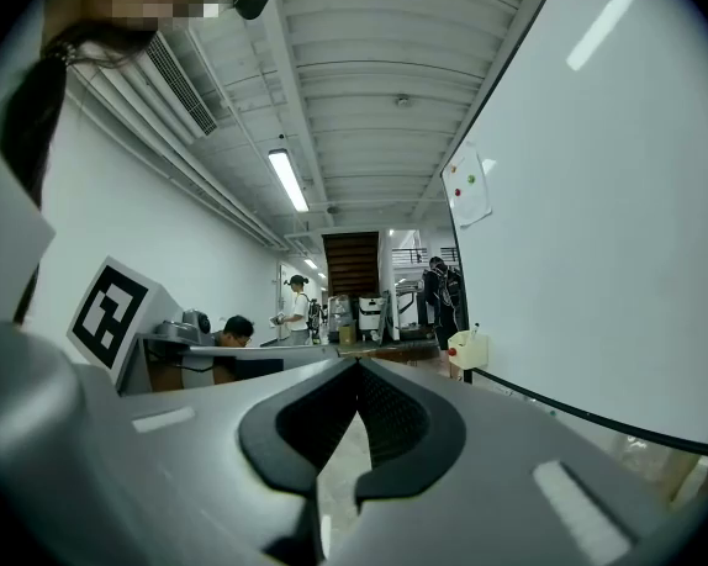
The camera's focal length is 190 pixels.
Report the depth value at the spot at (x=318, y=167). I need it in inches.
It's 72.8 inches away.

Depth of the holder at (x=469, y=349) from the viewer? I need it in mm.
537 millimetres.

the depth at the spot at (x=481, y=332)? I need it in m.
0.561 metres from the camera.

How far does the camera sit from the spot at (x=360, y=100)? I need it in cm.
Somewhere near 118.2 centimetres.

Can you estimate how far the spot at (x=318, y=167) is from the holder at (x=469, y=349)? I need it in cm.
approx 214.7 centimetres

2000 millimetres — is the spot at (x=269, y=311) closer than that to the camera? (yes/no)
No

